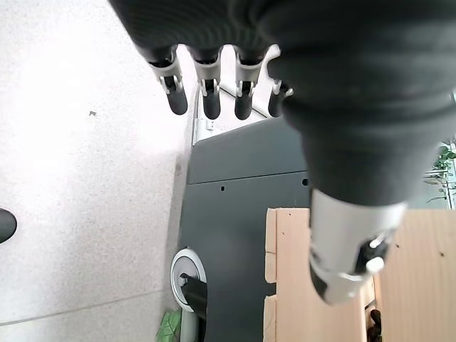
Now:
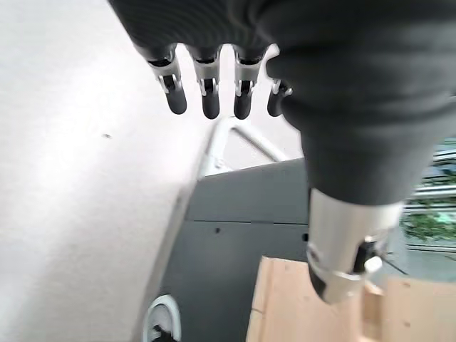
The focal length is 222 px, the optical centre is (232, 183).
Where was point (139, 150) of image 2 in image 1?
[130, 123]
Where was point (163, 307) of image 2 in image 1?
[185, 258]
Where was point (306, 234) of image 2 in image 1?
[303, 180]
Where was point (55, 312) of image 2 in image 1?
[93, 278]
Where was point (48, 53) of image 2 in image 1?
[14, 32]
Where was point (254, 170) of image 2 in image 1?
[247, 128]
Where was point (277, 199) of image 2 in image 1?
[274, 153]
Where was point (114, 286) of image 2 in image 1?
[138, 249]
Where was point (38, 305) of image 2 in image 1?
[77, 275]
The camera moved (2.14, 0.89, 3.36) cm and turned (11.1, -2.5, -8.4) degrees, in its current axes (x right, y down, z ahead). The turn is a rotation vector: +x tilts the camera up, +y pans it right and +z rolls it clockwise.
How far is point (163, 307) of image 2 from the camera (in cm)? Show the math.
In image 1: (185, 258)
Lens distortion: small
With the camera's turn undone = (185, 258) rotated by (-11.1, 2.5, 8.4) degrees = (177, 301)
Shift in x = 177 - 163 = 14 px
Pixels from centre = 177 - 232 = -55 px
Depth = (focal length × move right - pixels from centre × move ahead) / shift = (222 × 2.14 - (-55) × 3.36) / 14 = (475.08 - (-184.8)) / 14 = 659.88 / 14 = 47.1 cm
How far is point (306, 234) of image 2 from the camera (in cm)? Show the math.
In image 1: (303, 180)
Lens distortion: small
With the camera's turn undone = (303, 180) rotated by (-11.1, 2.5, 8.4) degrees = (312, 235)
Shift in x = 312 - 306 = 6 px, too small to triangulate
Estimated depth ≈ 32.4 cm
